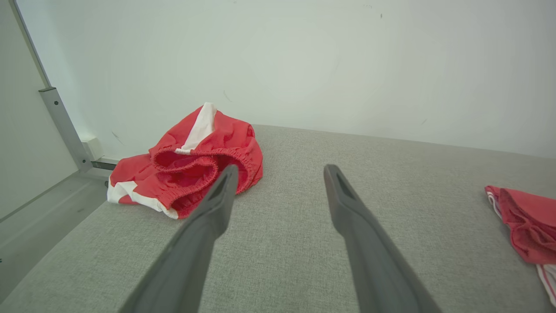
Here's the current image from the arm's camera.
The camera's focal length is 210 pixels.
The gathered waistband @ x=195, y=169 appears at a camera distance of 25.9 centimeters.
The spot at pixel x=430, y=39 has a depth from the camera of 49.2 centimeters.
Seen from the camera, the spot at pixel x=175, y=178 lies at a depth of 25.4 centimeters.
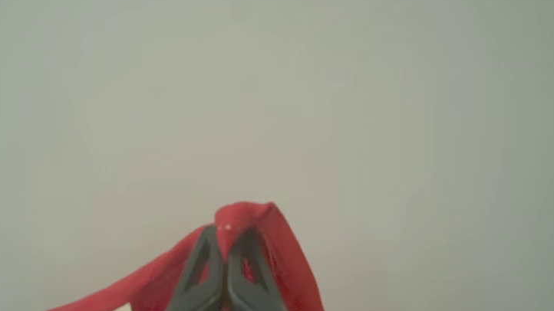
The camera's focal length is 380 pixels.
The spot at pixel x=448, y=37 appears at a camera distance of 32.5 centimeters.
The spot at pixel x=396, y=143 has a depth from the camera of 34.6 centimeters.
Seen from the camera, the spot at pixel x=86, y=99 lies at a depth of 41.9 centimeters.
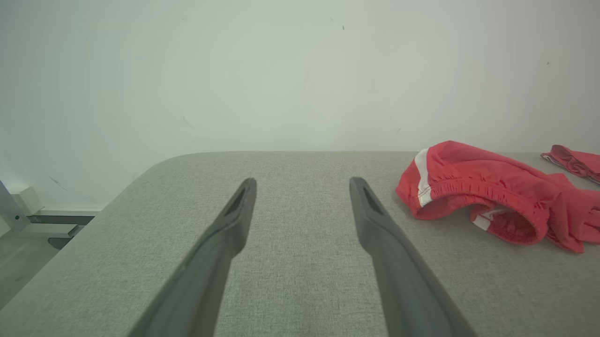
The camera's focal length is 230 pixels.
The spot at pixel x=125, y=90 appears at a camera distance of 56.3 centimeters.
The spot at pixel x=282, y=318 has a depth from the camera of 19.1 centimeters.
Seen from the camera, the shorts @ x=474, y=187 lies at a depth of 23.2 centimeters.
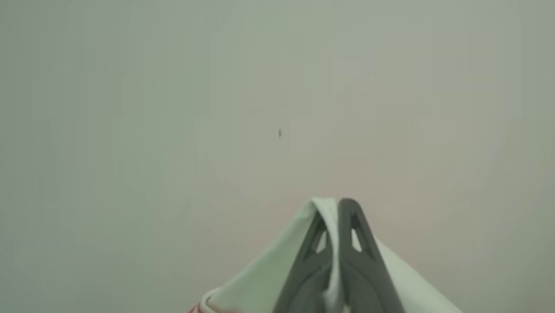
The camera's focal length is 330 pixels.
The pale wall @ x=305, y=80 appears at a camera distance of 37.9 centimeters.
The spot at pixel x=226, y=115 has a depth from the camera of 36.8 centimeters.
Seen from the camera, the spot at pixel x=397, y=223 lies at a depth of 44.0 centimeters.
